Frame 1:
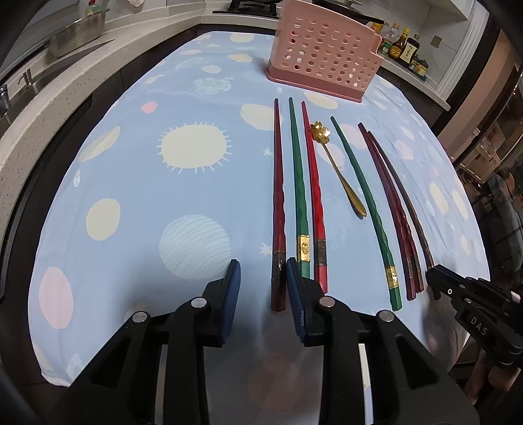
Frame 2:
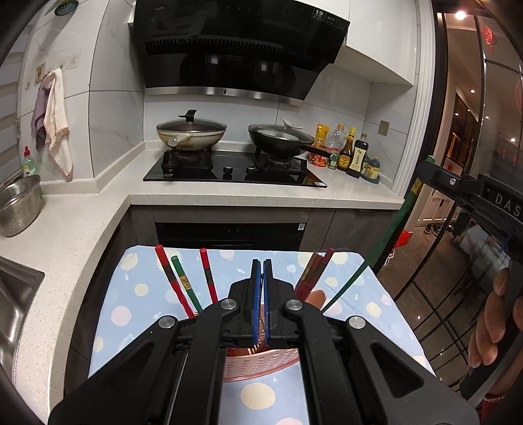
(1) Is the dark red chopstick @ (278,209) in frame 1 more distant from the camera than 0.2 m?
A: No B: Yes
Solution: A
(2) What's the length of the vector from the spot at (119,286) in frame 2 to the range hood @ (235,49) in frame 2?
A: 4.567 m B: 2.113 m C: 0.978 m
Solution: C
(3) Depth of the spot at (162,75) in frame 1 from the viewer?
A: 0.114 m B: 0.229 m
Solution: B
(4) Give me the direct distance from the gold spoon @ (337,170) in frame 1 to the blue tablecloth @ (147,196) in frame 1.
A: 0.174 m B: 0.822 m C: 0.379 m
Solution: A
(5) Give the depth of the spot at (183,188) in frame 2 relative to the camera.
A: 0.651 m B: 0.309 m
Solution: A
